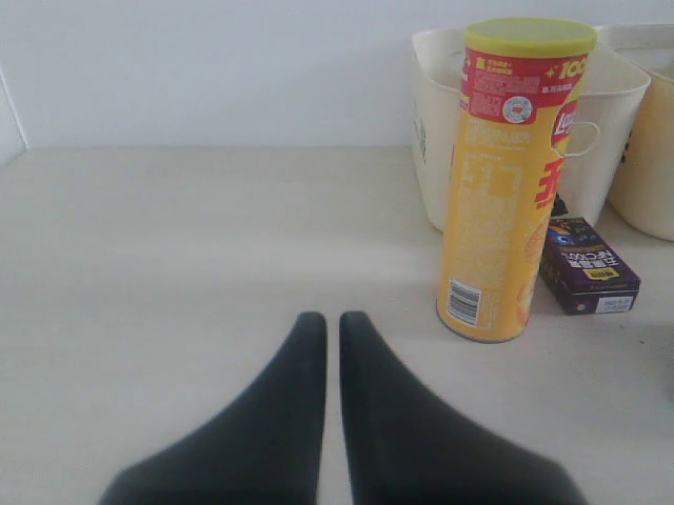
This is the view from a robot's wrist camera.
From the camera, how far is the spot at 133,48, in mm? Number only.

622

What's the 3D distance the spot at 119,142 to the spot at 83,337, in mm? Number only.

375

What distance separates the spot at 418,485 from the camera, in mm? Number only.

51

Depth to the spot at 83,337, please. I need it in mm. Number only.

385

